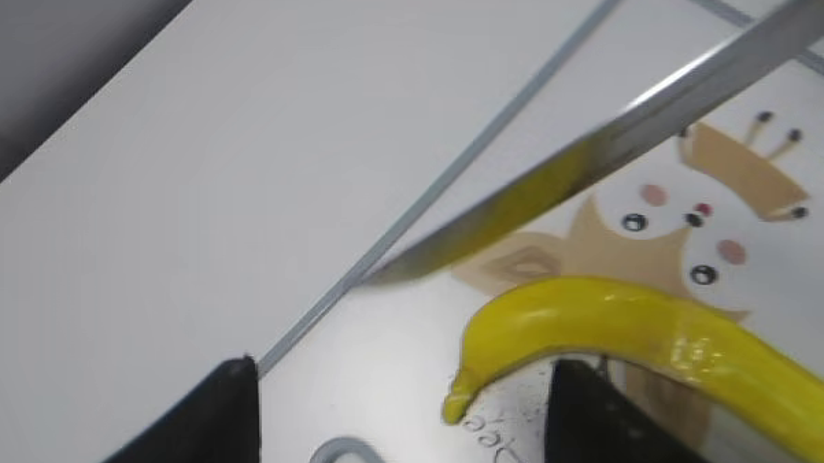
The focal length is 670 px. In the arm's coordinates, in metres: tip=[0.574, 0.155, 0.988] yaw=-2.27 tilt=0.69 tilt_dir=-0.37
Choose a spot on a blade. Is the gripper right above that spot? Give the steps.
Blade: pixel (605, 143)
Where the gripper would land: (513, 426)
Gap right in the image ~ 0.054 m
Gap up in the image ~ 0.142 m
Image right, in the arm's axes = (cos(yaw), sin(yaw)) = (cos(-2.27), sin(-2.27)) = (-0.644, -0.765)
Image up, in the arm's axes = (-sin(yaw), cos(yaw)) = (0.765, -0.644)
Move = gap right * image right + gap up * image up = 0.054 * (-0.644, -0.765) + 0.142 * (0.765, -0.644) = (0.074, -0.133) m
Goal = tip + move = (0.574, 0.155) + (0.074, -0.133) = (0.648, 0.022) m
Distance to move = sqrt(0.074**2 + (-0.133)**2) = 0.152 m
Lined up (within 0.02 m)? 0.152 >= 0.02, so no
